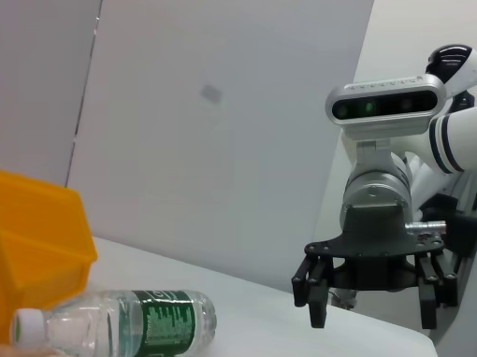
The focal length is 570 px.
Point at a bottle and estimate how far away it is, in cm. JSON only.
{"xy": [109, 326], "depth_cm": 47.5}
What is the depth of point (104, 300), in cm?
48.5
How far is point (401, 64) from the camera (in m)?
2.48
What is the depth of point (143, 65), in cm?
88.3
